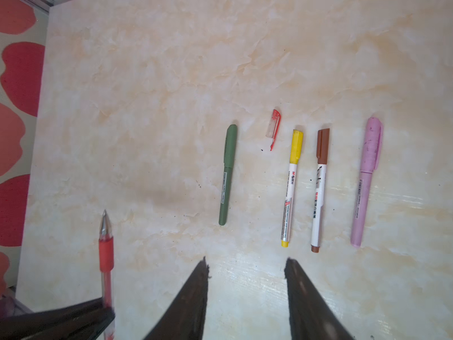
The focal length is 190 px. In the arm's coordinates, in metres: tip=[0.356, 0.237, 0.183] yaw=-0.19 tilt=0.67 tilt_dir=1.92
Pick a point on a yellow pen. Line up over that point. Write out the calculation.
Yellow pen: at (292, 188)
Where the gripper would land: (291, 215)
Error right in the image ≈ 0.002 m
Error up in the image ≈ 0.032 m
Image right, in the arm's axes = (cos(yaw), sin(yaw)) = (cos(-0.19), sin(-0.19)) = (0.982, -0.189)
Image up, in the arm's axes = (-sin(yaw), cos(yaw)) = (0.189, 0.982)
Move = error right · image right + error up · image up = 0.002 · (0.982, -0.189) + 0.032 · (0.189, 0.982) = (0.008, 0.031) m
Target = tip + move = (0.356, 0.237) + (0.008, 0.031) = (0.364, 0.268) m
Length of the move = √(0.008² + 0.031²) = 0.032 m
Lined up already (within 0.02 m)? 0.032 ≥ 0.02, so no
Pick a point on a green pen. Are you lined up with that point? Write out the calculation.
Green pen: at (228, 173)
Where the gripper would land: (291, 215)
Error right in the image ≈ -0.087 m
Error up in the image ≈ 0.051 m
Image right, in the arm's axes = (cos(yaw), sin(yaw)) = (cos(-0.19), sin(-0.19)) = (0.982, -0.189)
Image up, in the arm's axes = (-sin(yaw), cos(yaw)) = (0.189, 0.982)
Move = error right · image right + error up · image up = -0.087 · (0.982, -0.189) + 0.051 · (0.189, 0.982) = (-0.076, 0.067) m
Target = tip + move = (0.356, 0.237) + (-0.076, 0.067) = (0.280, 0.304) m
Length of the move = √((-0.076)² + 0.067²) = 0.101 m
Lined up (within 0.02 m)? 0.101 ≥ 0.02, so no
